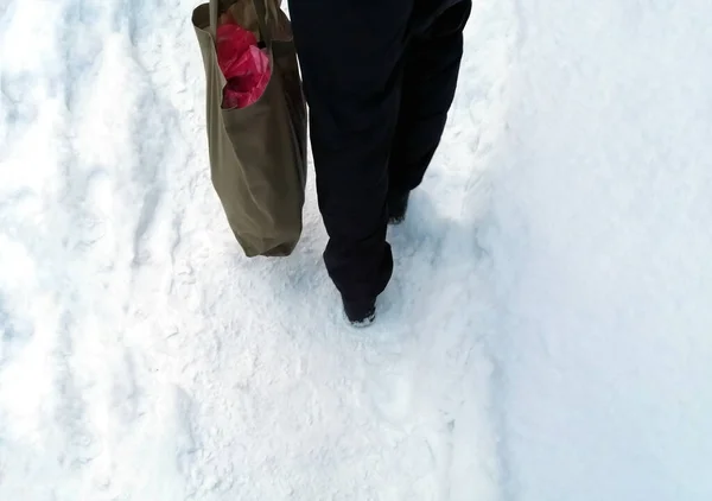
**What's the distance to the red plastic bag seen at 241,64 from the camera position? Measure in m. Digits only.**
1.71

